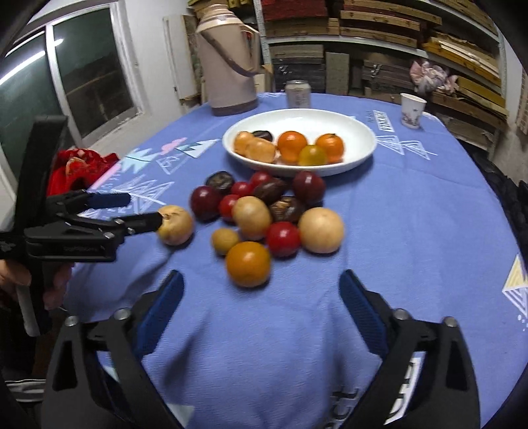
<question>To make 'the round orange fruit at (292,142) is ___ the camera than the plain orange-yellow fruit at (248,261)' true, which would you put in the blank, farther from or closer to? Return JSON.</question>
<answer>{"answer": "farther from"}</answer>
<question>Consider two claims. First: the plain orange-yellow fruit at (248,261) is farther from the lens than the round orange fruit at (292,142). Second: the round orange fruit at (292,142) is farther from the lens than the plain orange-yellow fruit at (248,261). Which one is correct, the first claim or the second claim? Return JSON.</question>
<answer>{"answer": "the second claim"}</answer>
